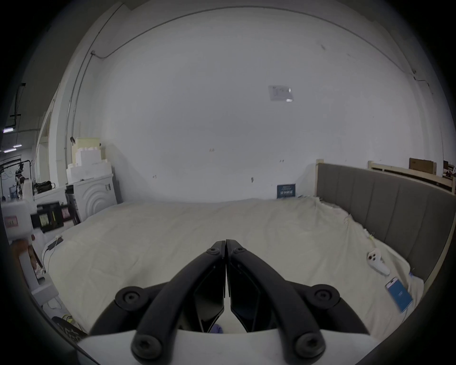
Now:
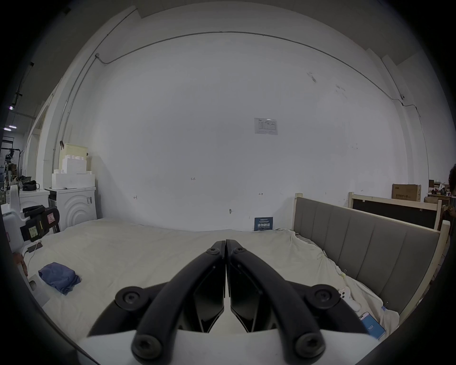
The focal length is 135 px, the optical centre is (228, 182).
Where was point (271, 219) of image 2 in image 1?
[293, 186]
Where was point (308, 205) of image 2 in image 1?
[331, 170]
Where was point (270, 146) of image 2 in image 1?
[287, 112]
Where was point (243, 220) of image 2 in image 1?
[265, 188]
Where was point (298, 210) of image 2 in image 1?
[320, 176]
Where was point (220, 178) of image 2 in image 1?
[239, 147]
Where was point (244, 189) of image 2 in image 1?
[265, 157]
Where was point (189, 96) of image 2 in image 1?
[198, 71]
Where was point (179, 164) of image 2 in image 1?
[196, 137]
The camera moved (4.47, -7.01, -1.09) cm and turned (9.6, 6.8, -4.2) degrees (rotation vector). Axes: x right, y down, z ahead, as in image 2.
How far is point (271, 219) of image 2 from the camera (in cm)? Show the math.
Same point in image 1: (293, 186)
Lens distortion: too large to triangulate
Depth by eye ≈ 119.3 cm
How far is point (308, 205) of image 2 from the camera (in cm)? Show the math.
Same point in image 1: (331, 170)
Lens distortion: too large to triangulate
Depth by eye ≈ 87.4 cm
